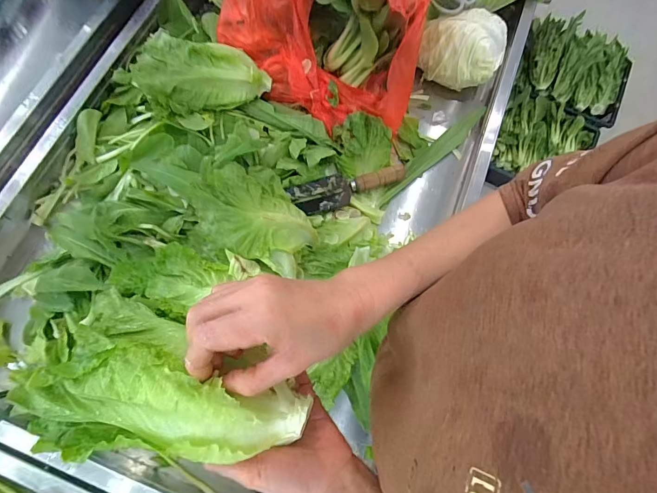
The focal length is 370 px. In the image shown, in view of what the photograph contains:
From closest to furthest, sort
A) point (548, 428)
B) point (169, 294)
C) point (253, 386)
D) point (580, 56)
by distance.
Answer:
point (548, 428) < point (253, 386) < point (169, 294) < point (580, 56)

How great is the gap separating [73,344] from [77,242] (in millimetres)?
164

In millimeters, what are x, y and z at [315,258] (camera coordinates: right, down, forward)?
(-19, 20, 621)

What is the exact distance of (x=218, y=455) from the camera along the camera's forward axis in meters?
0.28

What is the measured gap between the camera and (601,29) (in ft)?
5.29

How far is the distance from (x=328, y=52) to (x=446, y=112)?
10.80 inches

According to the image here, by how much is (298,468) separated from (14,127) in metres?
0.75

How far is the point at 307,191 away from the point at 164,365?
44.4 centimetres

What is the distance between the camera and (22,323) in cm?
63.1

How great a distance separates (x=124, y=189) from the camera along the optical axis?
2.097 feet

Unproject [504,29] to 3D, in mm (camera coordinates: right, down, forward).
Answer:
(328, -401, 671)

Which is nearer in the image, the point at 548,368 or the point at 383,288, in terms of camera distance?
the point at 548,368

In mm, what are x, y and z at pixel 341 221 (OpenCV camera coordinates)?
(26, -45, 668)

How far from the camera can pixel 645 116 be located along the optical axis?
4.697ft

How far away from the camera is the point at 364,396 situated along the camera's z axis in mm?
597

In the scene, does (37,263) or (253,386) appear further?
(37,263)

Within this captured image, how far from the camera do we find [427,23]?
29.20 inches

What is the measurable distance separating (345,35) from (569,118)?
1.28 meters

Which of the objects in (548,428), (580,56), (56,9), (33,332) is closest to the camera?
(548,428)

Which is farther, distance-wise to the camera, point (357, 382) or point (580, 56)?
point (580, 56)

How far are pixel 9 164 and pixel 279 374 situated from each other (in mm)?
697

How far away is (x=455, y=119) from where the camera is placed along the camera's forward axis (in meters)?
0.77

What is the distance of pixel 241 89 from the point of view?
2.190 ft
